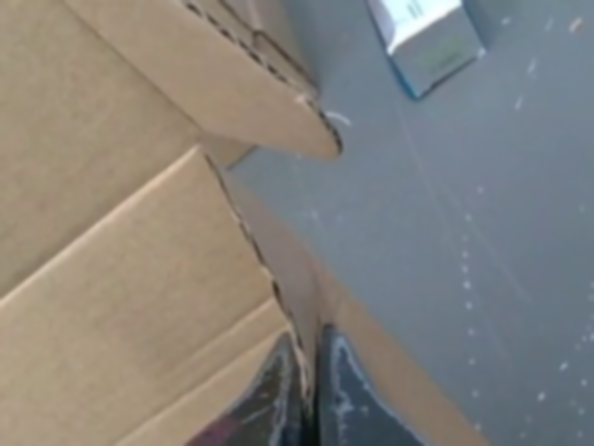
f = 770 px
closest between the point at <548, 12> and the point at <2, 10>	point at <2, 10>
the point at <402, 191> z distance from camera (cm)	41.6
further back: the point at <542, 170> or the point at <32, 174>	point at <542, 170>
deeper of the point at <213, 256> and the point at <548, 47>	point at <548, 47>
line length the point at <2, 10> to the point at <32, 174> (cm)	3.6
